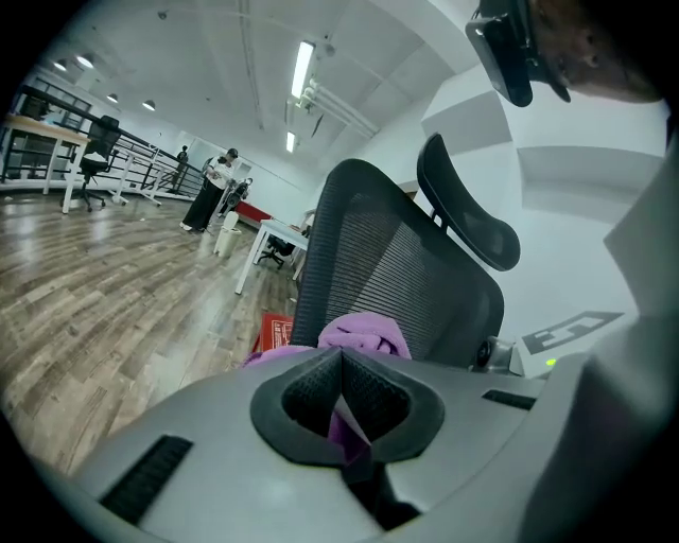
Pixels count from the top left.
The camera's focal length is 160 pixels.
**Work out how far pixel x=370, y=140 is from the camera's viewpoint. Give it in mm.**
2204 millimetres

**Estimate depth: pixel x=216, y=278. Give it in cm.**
145.8 centimetres

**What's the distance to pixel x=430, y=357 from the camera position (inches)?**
9.1 inches

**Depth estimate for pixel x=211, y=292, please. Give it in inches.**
47.6 inches

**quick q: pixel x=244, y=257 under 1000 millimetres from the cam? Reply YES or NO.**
NO

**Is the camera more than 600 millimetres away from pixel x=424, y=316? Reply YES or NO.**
NO

